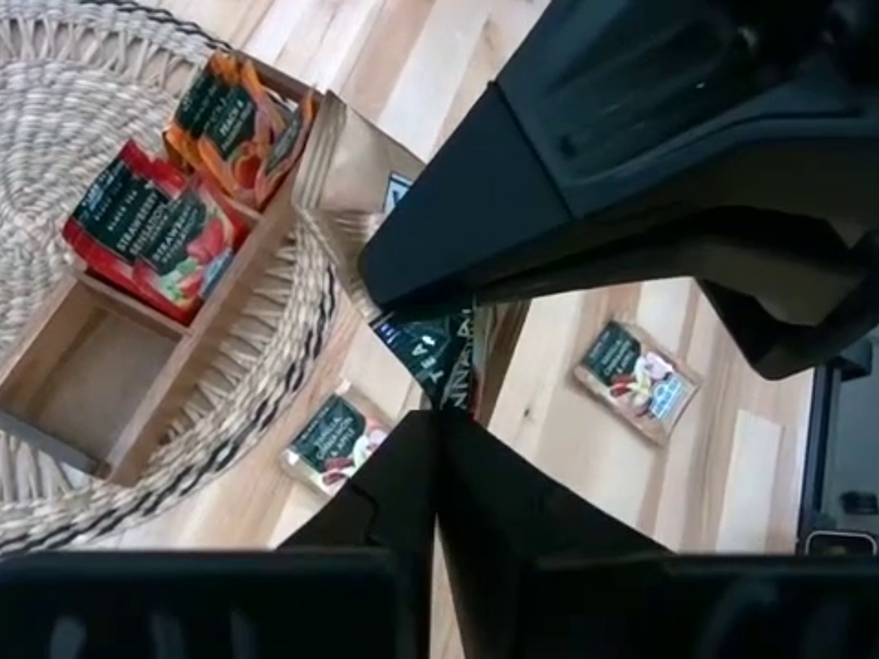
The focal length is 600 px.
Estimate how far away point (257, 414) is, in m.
0.35
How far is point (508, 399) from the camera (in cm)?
38.3
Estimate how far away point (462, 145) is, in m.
0.09
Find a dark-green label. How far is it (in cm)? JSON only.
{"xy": [328, 438], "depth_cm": 35.2}
